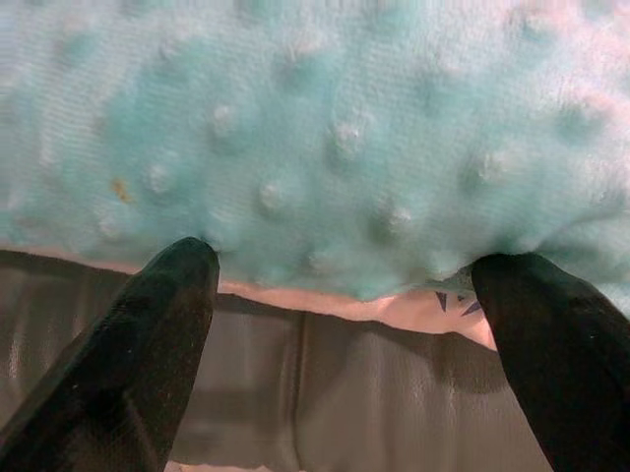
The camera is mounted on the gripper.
(1) From where the camera is, is the spot at (x=11, y=290) the more distant one compared to the spot at (x=610, y=219)? Answer yes or no.
Solution: Yes
(2) camera to the spot at (x=164, y=377) distance pls
No need to be exact.
Solution: About 7 centimetres
(3) Checking: how far is the spot at (x=468, y=73) from my camera right now? No need to be exact.
Solution: About 7 centimetres
(4) Compute the depth of the spot at (x=217, y=79) in camera coordinates. No need to be exact.
Solution: About 8 centimetres
(5) Please report the distance between the lens and the spot at (x=278, y=44). No need to be exact.
Solution: About 7 centimetres
(6) From the spot at (x=610, y=219), how far is the spot at (x=164, y=377)? No need to be exact.
Solution: About 9 centimetres
(7) Taking 2.8 centimetres as the threshold, is the spot at (x=167, y=369) beyond it from the camera? Answer yes or no.
Solution: Yes
